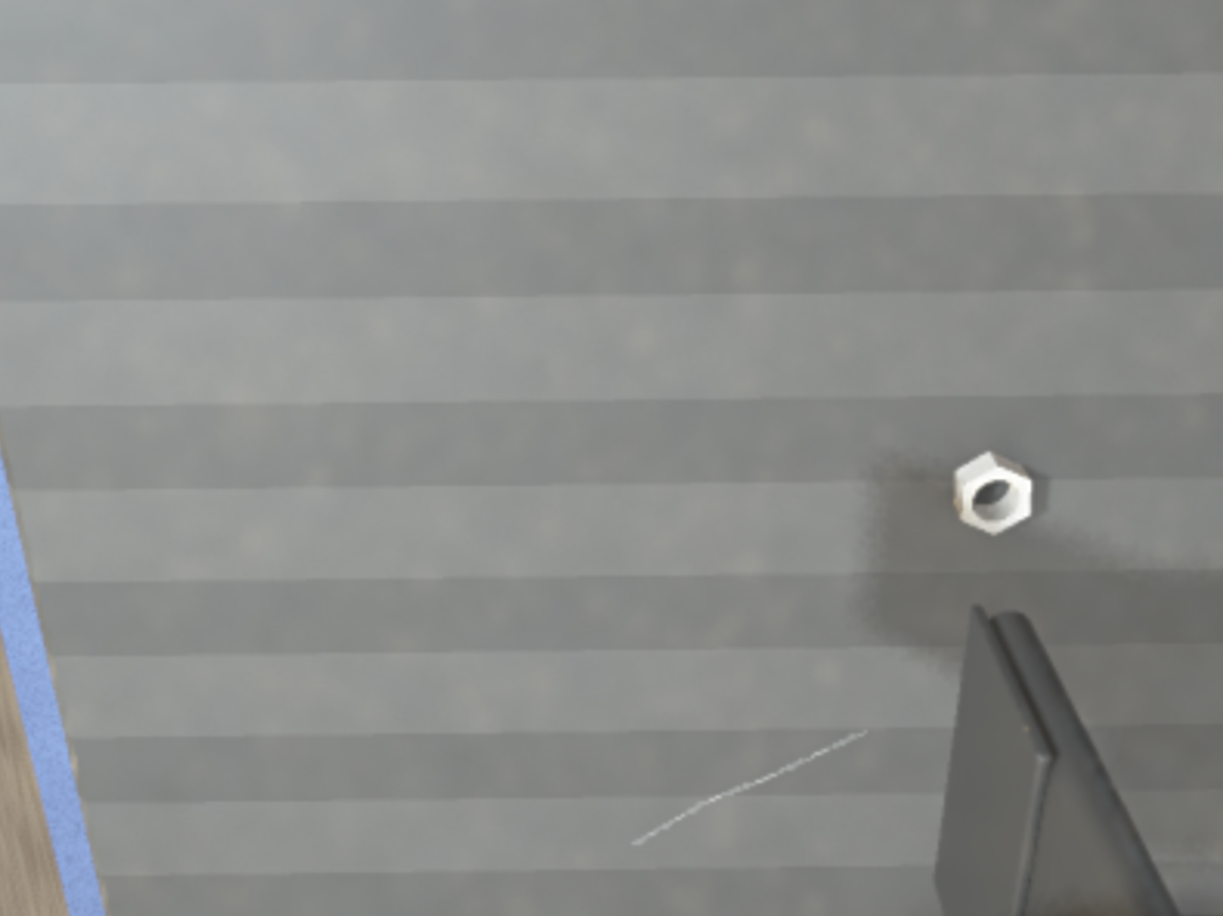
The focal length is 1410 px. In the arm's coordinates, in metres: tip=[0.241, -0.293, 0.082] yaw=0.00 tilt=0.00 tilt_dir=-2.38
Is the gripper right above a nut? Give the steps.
Nut: at (1001, 509)
Going straight down, the gripper lands at: (516, 251)
Offset right in the image ≈ 0.069 m
Offset up in the image ≈ -0.039 m
Image right, in the arm's axes = (cos(yaw), sin(yaw)) = (cos(0.00), sin(0.00)) = (1.000, 0.000)
Image up, in the arm's axes = (-sin(yaw), cos(yaw)) = (0.000, 1.000)
Move = offset right × image right + offset up × image up = 0.069 × (1.000, 0.000) + (-0.039) × (0.000, 1.000) = (0.069, -0.039) m
Target = tip + move = (0.241, -0.293) + (0.069, -0.039) = (0.310, -0.332) m
Length of the move = √(0.069² + (-0.039)²) = 0.079 m
Lined up (within 0.02 m)? 0.079 ≥ 0.02, so no
